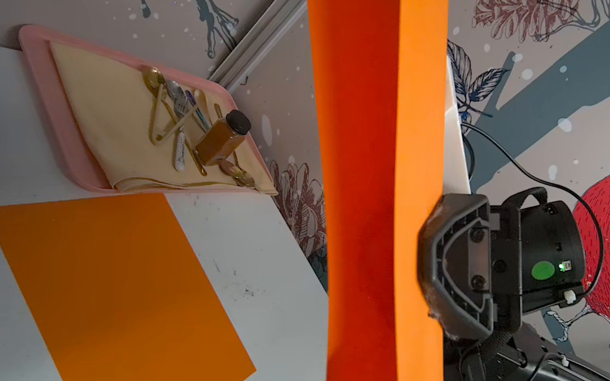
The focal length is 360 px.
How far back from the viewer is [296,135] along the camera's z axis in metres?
0.840

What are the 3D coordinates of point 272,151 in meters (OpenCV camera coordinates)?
(-0.066, -0.083, 0.879)

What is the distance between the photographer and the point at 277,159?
874mm

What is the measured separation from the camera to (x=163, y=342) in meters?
0.486

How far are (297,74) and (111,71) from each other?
0.334m

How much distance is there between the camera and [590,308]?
552 mm

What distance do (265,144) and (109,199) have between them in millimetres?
394

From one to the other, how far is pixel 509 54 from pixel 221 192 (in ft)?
1.846

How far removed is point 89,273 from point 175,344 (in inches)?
4.96

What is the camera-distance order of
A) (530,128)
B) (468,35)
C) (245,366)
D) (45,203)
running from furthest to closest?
(468,35), (530,128), (245,366), (45,203)

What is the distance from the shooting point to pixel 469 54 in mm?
626

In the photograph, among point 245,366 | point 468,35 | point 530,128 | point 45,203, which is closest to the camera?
point 45,203

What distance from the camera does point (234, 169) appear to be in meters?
0.753

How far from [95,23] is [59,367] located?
501 millimetres

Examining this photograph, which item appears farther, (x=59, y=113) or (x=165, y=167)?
(x=165, y=167)

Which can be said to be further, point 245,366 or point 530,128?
point 530,128

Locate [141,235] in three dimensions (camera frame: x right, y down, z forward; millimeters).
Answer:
(-217, 60, 551)

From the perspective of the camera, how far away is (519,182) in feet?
1.969

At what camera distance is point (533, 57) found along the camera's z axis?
0.572 meters

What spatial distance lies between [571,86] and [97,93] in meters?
0.750

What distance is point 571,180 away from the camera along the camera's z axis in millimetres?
555

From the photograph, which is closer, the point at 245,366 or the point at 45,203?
the point at 45,203

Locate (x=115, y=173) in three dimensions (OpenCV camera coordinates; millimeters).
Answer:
(-252, -19, 562)
